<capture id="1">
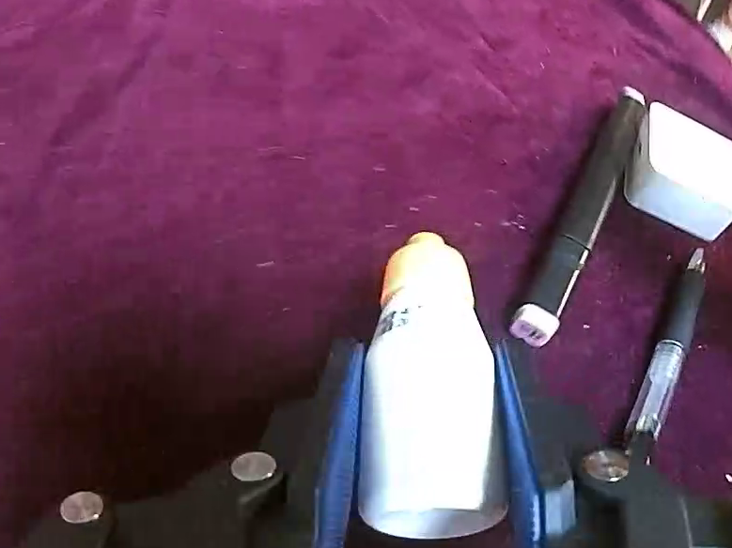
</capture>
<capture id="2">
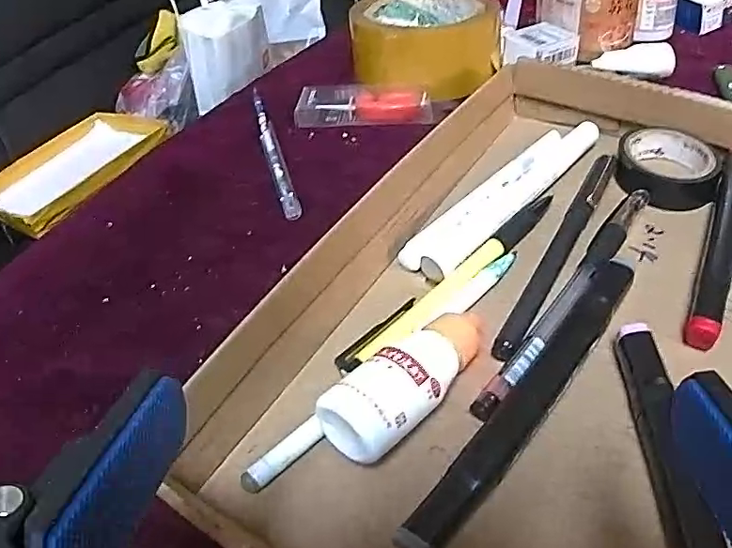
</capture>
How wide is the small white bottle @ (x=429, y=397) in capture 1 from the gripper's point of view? 0.024m
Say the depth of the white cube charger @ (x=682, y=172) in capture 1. 0.219m
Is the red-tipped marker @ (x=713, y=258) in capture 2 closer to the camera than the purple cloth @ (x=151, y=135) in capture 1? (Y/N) N
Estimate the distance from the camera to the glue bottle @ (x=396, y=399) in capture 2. 0.173m
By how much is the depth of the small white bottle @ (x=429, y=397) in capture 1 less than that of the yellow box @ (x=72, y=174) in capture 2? 0.701m
